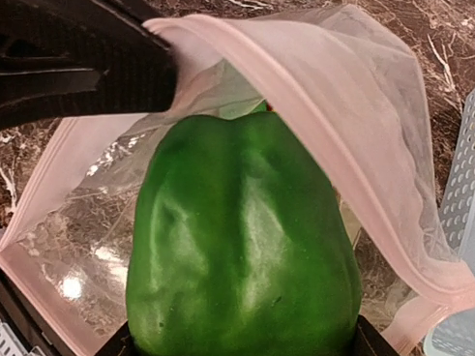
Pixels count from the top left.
Which horizontal and vertical shift centers the end effector on the raised zipper at (308, 115)? Answer in a sentence.
=> The sideways and vertical offset from the gripper's axis to the raised zipper at (308, 115) is 0.3 inches right and 2.9 inches up.
how far is the hand from the big green pepper at (241, 253) at the finger tips
Answer in a sentence.
=> The distance from the fingertips to the big green pepper at (241, 253) is 1.5 inches.
